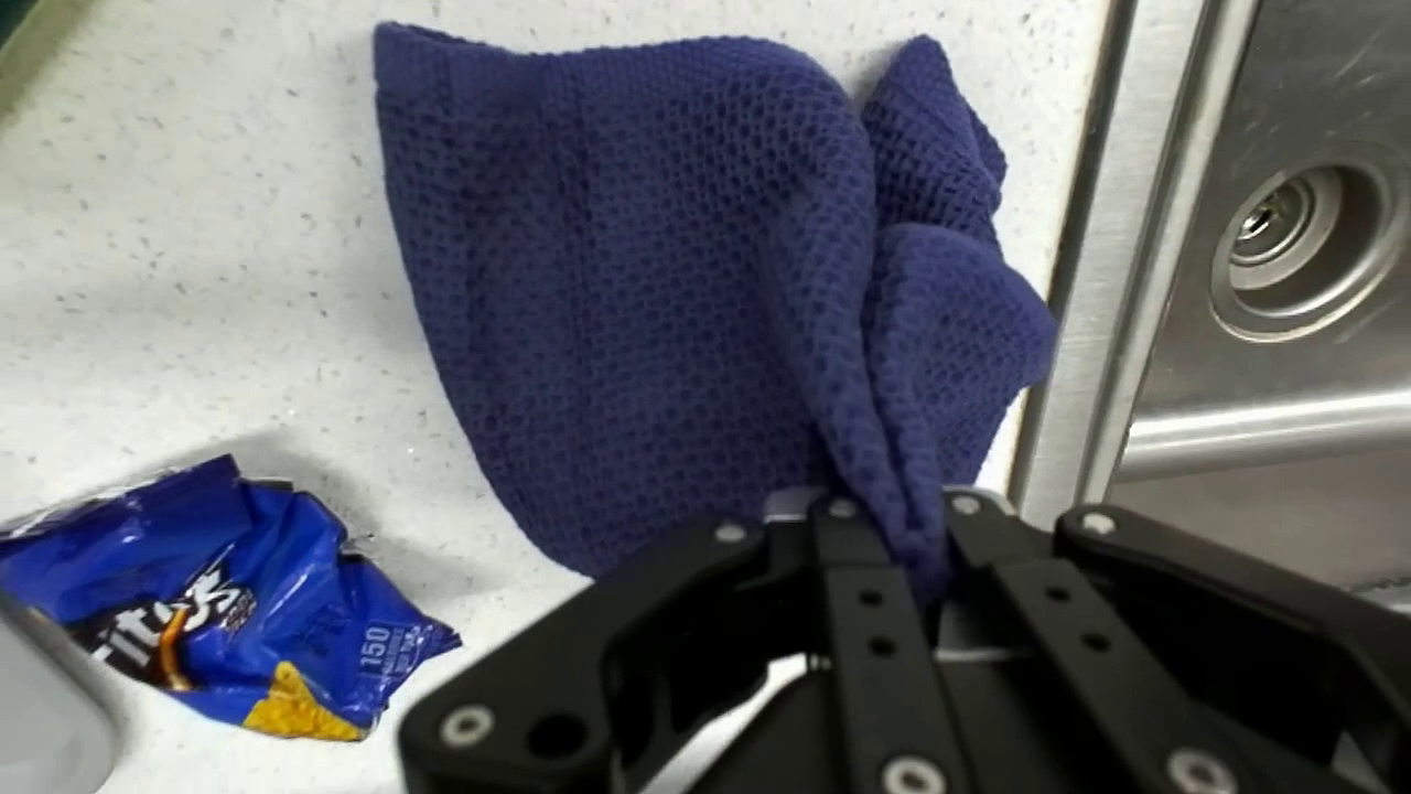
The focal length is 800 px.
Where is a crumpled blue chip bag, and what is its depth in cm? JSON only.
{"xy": [264, 605], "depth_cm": 25.5}
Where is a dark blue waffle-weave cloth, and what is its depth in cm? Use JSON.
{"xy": [661, 277], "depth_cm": 18.6}
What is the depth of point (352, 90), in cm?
21.8
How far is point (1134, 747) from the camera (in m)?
0.072
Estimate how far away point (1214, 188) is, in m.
0.421
